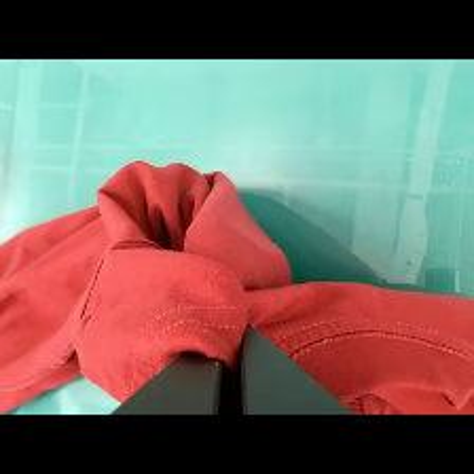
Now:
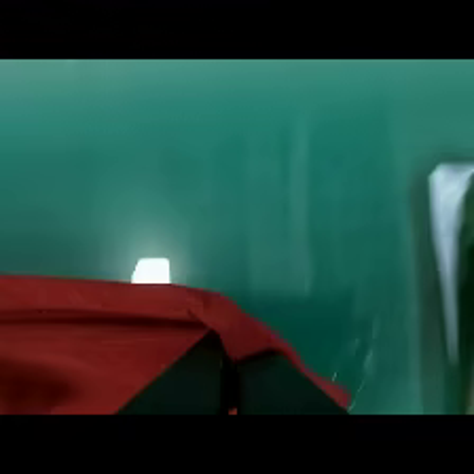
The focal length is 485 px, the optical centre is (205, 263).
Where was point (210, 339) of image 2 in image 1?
on the gripper
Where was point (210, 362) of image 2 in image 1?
on the gripper
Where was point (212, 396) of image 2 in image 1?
on the gripper
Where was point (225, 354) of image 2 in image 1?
on the gripper
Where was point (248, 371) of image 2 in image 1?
on the gripper
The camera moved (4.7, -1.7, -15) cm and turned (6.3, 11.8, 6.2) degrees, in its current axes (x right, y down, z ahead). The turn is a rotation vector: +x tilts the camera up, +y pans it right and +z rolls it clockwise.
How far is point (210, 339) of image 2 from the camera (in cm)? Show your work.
Same point in image 1: it moves with the camera, so can't triangulate
Estimated depth ≈ 14.7 cm
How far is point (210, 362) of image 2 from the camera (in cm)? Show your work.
Same point in image 1: it moves with the camera, so can't triangulate
Estimated depth ≈ 12.9 cm
